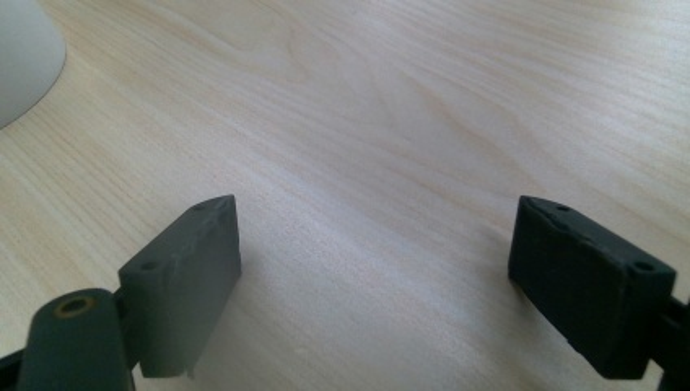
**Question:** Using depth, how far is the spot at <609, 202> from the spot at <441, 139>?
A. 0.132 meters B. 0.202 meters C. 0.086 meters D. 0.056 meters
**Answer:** D.

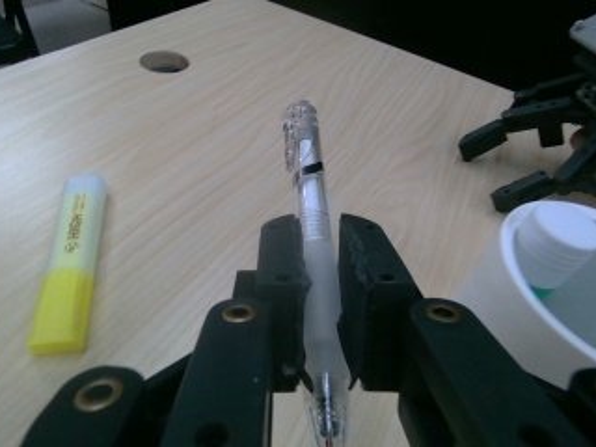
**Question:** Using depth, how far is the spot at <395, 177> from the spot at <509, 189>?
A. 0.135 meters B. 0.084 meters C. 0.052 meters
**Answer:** B.

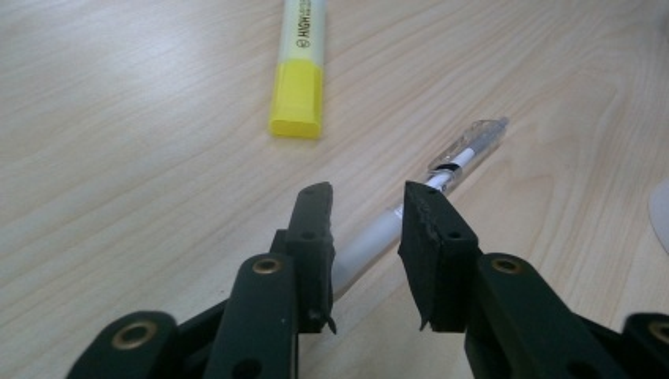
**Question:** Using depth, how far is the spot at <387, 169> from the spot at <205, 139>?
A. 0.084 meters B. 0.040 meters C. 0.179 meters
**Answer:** A.

